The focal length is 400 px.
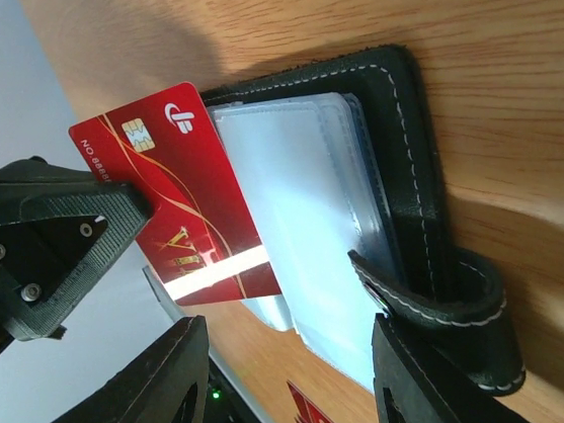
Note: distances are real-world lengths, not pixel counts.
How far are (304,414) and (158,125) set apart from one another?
8.01 inches

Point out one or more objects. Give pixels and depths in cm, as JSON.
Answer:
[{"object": "pockets", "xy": [301, 209], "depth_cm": 10.7}, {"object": "red credit card", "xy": [184, 199], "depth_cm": 14.3}]

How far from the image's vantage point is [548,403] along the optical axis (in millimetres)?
79

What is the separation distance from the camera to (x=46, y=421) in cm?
68.9

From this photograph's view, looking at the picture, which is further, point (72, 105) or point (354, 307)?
point (72, 105)

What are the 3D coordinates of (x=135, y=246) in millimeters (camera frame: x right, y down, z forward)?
(-254, 60, 694)

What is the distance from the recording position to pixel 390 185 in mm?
81

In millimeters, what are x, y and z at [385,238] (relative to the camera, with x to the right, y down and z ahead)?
(22, 6, 86)

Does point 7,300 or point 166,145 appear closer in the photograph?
point 166,145

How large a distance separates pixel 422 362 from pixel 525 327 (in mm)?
22

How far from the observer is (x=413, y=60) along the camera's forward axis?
66 millimetres

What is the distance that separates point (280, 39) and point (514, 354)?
0.269 ft

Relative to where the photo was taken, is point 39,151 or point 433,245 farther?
point 39,151

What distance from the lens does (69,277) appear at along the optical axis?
0.157m

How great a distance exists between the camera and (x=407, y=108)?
0.069m

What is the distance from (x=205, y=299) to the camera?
0.545ft

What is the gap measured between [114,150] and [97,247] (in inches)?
1.54

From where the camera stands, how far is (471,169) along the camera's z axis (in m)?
0.068
